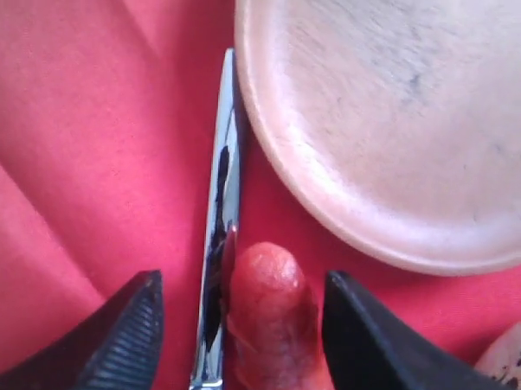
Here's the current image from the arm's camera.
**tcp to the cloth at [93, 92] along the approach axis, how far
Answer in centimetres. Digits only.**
3.1

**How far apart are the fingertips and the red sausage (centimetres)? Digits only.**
0.8

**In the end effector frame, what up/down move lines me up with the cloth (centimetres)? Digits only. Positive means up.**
5.3

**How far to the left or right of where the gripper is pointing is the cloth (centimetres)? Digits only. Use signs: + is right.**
-4.7

